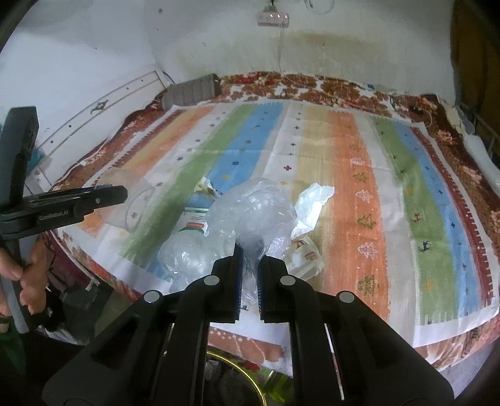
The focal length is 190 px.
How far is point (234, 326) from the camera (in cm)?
24.1
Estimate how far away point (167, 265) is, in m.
0.15
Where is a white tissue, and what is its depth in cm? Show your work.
Position in the image: (309, 203)
Edges: (295, 203), (318, 216)
Size in the image = √((318 − 295)² + (216 − 203)²) = 26 px
Real size ≈ 5.4 cm
Depth = focal length × real size / size in the image = 190 × 5.4 / 26 = 39.5 cm
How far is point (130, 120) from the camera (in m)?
0.95
